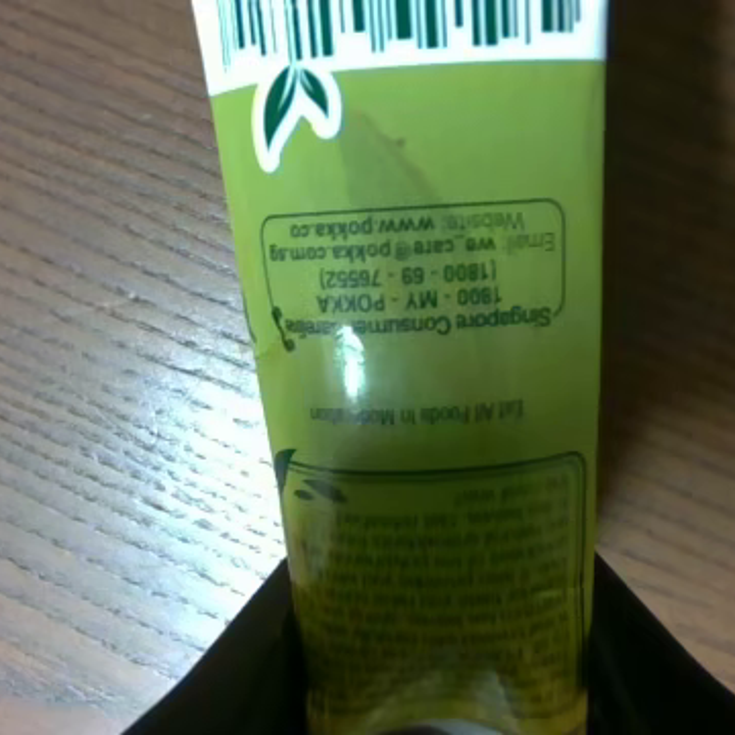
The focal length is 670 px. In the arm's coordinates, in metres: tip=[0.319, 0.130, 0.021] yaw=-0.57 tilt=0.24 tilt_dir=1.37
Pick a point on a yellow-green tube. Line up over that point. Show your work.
Yellow-green tube: pixel (411, 109)
Where the gripper would land: (423, 607)
Offset right in the image ≈ 0.001 m
Offset up in the image ≈ 0.064 m
Image right, in the arm's axes = (cos(yaw), sin(yaw)) = (cos(-0.57), sin(-0.57)) = (0.842, -0.540)
Image up, in the arm's axes = (-sin(yaw), cos(yaw)) = (0.540, 0.842)
Move = offset right × image right + offset up × image up = 0.001 × (0.842, -0.540) + 0.064 × (0.540, 0.842) = (0.035, 0.053) m
New position = tip + move = (0.319, 0.130) + (0.035, 0.053) = (0.354, 0.183) m
Distance to move = √(0.035² + 0.053²) = 0.064 m
Lined up to begin with (within 0.02 m)? 0.064 ≥ 0.02, so no
